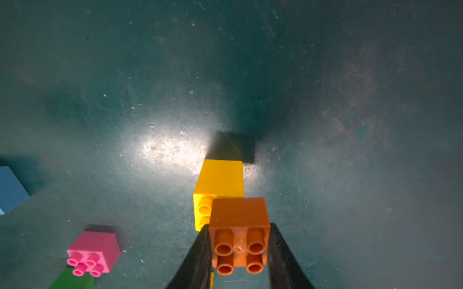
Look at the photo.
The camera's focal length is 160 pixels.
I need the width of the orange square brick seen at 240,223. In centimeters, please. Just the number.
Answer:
3.0
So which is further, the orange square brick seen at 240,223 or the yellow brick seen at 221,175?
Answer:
yellow brick
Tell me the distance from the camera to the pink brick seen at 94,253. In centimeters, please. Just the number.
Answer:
15.5
